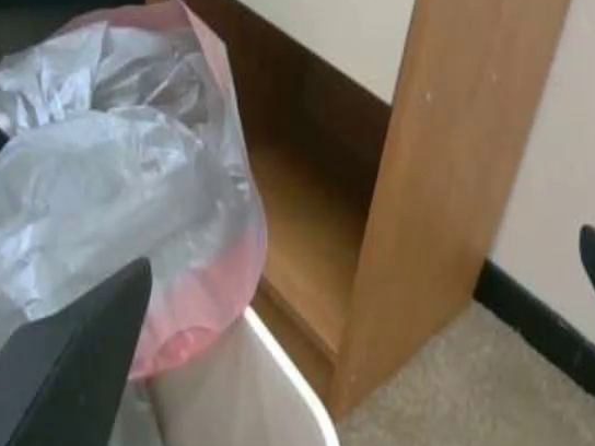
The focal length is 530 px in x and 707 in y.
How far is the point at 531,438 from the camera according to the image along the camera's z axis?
0.623m

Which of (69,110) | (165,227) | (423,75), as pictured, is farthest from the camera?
(423,75)

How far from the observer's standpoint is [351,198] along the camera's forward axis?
0.772m

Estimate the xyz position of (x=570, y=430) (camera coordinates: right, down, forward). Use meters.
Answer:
(0.339, 0.193, 0.642)

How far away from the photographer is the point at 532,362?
718 mm

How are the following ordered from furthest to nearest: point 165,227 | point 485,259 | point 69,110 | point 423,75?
point 485,259 → point 423,75 → point 69,110 → point 165,227

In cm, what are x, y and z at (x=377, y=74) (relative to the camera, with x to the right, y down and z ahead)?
(6.8, -9.4, 44.5)

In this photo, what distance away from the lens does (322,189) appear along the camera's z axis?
77.0 cm

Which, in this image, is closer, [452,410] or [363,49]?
[363,49]

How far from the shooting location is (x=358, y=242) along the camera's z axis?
0.700 m

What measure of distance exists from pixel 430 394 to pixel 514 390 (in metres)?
0.122

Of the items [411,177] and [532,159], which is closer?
[411,177]

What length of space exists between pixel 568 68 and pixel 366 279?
35.1cm

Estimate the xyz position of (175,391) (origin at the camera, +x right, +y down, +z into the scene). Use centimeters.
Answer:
(-7.3, 7.6, 32.4)

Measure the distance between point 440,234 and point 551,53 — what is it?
0.761 feet

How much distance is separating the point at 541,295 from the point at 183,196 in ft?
2.016

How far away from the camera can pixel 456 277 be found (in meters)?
0.692

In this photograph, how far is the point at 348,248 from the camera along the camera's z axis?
685 millimetres

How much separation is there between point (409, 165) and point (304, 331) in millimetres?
200

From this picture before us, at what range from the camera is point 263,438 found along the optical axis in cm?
25.0

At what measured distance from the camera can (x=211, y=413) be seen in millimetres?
291

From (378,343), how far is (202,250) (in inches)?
14.50

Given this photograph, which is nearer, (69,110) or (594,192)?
(69,110)
